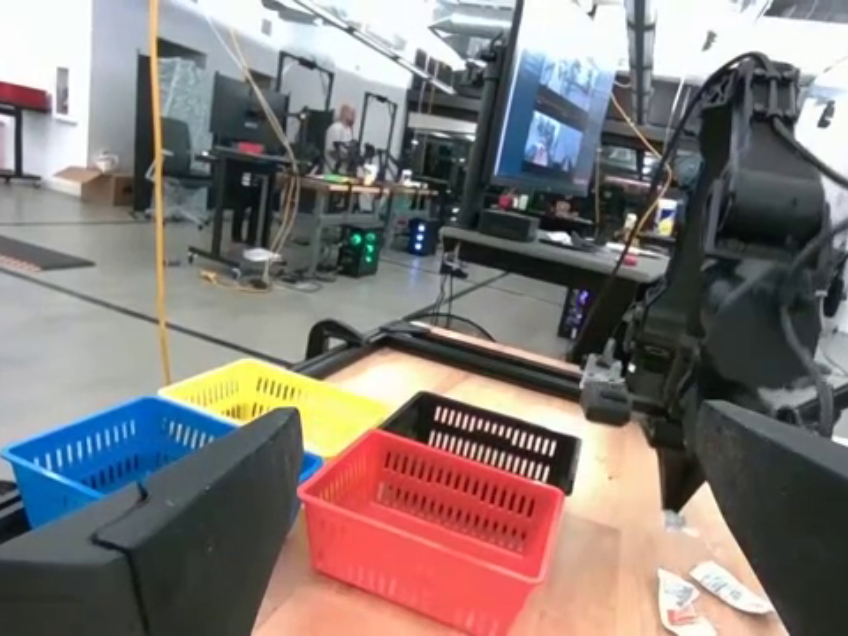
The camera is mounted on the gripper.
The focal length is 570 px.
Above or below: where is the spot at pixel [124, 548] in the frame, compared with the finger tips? below
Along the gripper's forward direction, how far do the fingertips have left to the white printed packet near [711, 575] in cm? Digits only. 24
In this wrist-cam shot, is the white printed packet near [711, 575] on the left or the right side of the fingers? right
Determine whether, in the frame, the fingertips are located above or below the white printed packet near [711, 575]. above
